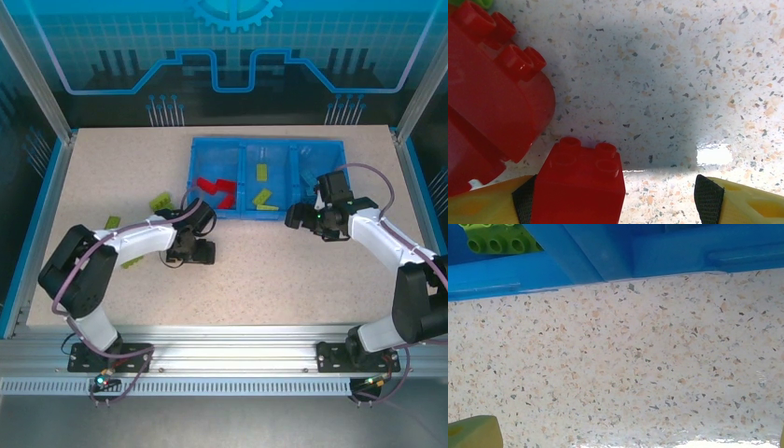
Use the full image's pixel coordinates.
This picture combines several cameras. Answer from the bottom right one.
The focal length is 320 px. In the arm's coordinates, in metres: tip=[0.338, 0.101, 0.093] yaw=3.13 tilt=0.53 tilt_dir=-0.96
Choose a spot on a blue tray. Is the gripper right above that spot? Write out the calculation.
Blue tray: at (586, 234)
Spot straight below the gripper: (690, 370)
Error right in the picture ≈ -0.018 m
Error up in the picture ≈ 0.059 m
Picture right, in the arm's axes = (cos(yaw), sin(yaw)) = (cos(3.13), sin(3.13)) = (-1.000, 0.012)
Picture up, in the arm's axes = (-sin(yaw), cos(yaw)) = (-0.012, -1.000)
Move = error right * picture right + error up * picture up = -0.018 * (-1.000, 0.012) + 0.059 * (-0.012, -1.000) = (0.017, -0.059) m
Target = tip + move = (0.338, 0.101) + (0.017, -0.059) = (0.355, 0.042) m
Length of the move = sqrt(0.017^2 + (-0.059)^2) = 0.061 m
Lined up (within 0.02 m)? 0.061 >= 0.02, so no
